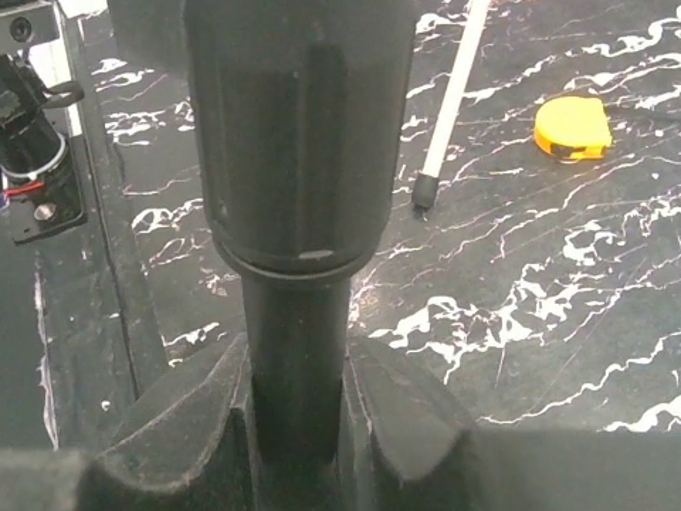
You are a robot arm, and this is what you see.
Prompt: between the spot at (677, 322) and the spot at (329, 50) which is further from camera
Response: It would be the spot at (677, 322).

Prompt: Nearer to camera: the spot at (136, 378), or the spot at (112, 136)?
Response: The spot at (136, 378) is the nearer one.

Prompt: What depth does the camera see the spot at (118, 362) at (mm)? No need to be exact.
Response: I'd estimate 470 mm.

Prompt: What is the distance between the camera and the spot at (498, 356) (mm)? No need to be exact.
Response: 433 mm.

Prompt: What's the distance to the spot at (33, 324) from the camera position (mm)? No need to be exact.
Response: Approximately 497 mm.

